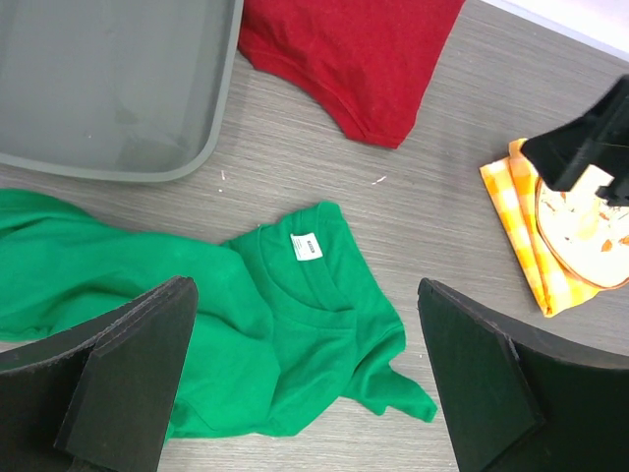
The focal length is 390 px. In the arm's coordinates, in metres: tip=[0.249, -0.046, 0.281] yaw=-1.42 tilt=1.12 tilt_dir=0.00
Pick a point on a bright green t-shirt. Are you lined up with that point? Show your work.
Bright green t-shirt: pixel (293, 334)
Spot straight below the gripper: (243, 307)
Error right in the image ≈ 0.058 m
Error up in the image ≈ -0.026 m
Image right, in the arm's axes = (cos(yaw), sin(yaw)) = (cos(-1.42), sin(-1.42)) = (0.150, -0.989)
Image up, in the arm's axes = (-sin(yaw), cos(yaw)) = (0.989, 0.150)
Move = error right · image right + error up · image up = 0.058 · (0.150, -0.989) + (-0.026) · (0.989, 0.150) = (-0.017, -0.061) m
New position = tip + move = (0.249, -0.046) + (-0.017, -0.061) = (0.232, -0.107) m
Distance to move = √((-0.017)² + (-0.061)²) = 0.063 m
Lined up (within 0.02 m)? 0.063 ≥ 0.02, so no
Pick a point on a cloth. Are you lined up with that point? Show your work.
Cloth: pixel (364, 56)
Spot straight below the gripper: (243, 307)
Error right in the image ≈ 0.125 m
Error up in the image ≈ 0.278 m
Image right, in the arm's axes = (cos(yaw), sin(yaw)) = (cos(-1.42), sin(-1.42)) = (0.150, -0.989)
Image up, in the arm's axes = (-sin(yaw), cos(yaw)) = (0.989, 0.150)
Move = error right · image right + error up · image up = 0.125 · (0.150, -0.989) + 0.278 · (0.989, 0.150) = (0.294, -0.082) m
New position = tip + move = (0.249, -0.046) + (0.294, -0.082) = (0.543, -0.128) m
Distance to move = √(0.294² + (-0.082)²) = 0.305 m
Lined up (within 0.02 m)? 0.305 ≥ 0.02, so no
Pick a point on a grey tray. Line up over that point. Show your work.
Grey tray: pixel (114, 86)
Spot straight below the gripper: (243, 307)
Error right in the image ≈ -0.135 m
Error up in the image ≈ 0.229 m
Image right, in the arm's axes = (cos(yaw), sin(yaw)) = (cos(-1.42), sin(-1.42)) = (0.150, -0.989)
Image up, in the arm's axes = (-sin(yaw), cos(yaw)) = (0.989, 0.150)
Move = error right · image right + error up · image up = -0.135 · (0.150, -0.989) + 0.229 · (0.989, 0.150) = (0.206, 0.168) m
New position = tip + move = (0.249, -0.046) + (0.206, 0.168) = (0.455, 0.122) m
Distance to move = √(0.206² + 0.168²) = 0.266 m
Already lined up (within 0.02 m)? 0.266 ≥ 0.02, so no
